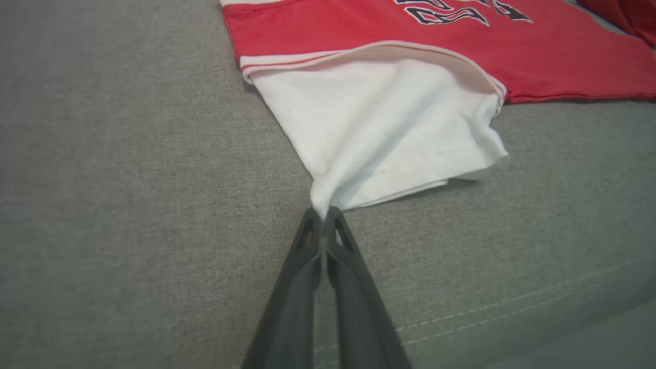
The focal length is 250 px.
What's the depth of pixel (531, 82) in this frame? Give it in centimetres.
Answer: Roughly 17.4cm
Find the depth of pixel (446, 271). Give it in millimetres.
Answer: Roughly 119mm
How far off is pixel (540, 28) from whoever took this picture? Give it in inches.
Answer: Roughly 8.9in
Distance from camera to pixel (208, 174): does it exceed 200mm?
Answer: No
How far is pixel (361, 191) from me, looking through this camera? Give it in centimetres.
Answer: Roughly 12.2cm
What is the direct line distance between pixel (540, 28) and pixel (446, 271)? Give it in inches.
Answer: Roughly 10.5in
